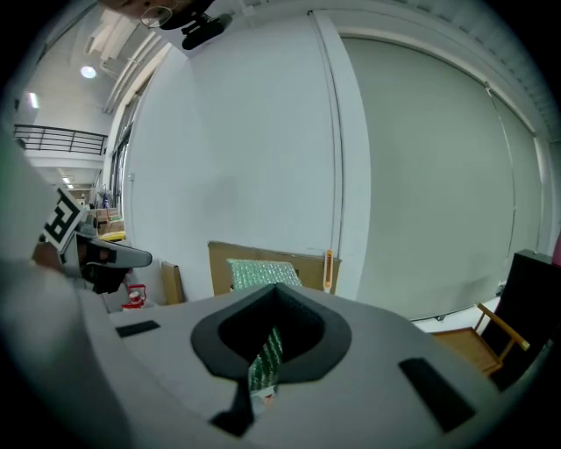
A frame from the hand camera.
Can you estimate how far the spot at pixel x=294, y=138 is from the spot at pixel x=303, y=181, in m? Best guess: 0.18 m.
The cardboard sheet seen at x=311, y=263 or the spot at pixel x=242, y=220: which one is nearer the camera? the cardboard sheet seen at x=311, y=263
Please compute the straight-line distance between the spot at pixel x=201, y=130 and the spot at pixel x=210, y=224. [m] Roughly 0.55 m.
